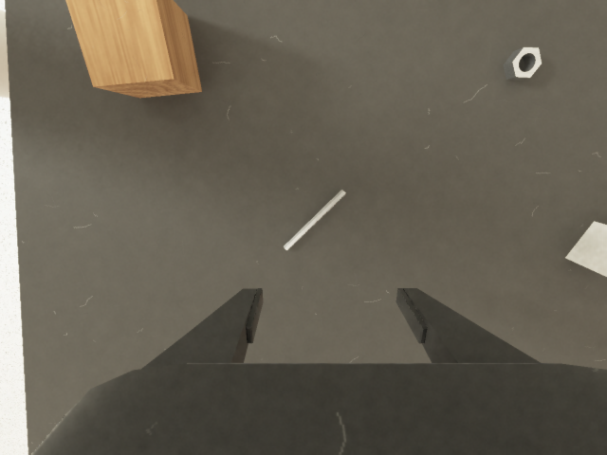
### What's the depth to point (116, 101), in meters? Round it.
0.14

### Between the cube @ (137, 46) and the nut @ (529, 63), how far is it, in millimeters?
183

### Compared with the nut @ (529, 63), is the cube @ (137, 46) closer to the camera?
yes

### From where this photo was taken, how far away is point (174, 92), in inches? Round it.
5

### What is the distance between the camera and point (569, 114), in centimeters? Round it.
15

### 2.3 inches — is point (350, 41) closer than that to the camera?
no

